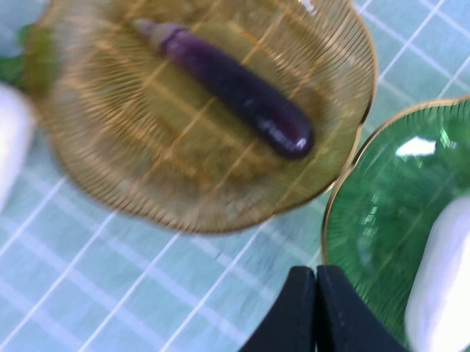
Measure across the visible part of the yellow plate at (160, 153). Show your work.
Physical size ~ 24.2 cm
Edges: (40, 116), (365, 116)
Size in the image = 365 - 40 = 325 px
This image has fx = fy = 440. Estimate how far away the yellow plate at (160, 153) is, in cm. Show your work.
Depth = focal length * physical size / size in the image = 440 * 24.2 / 325 = 32.8 cm
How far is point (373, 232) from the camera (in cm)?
35.1
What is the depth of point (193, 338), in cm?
34.3
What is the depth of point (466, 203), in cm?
33.0
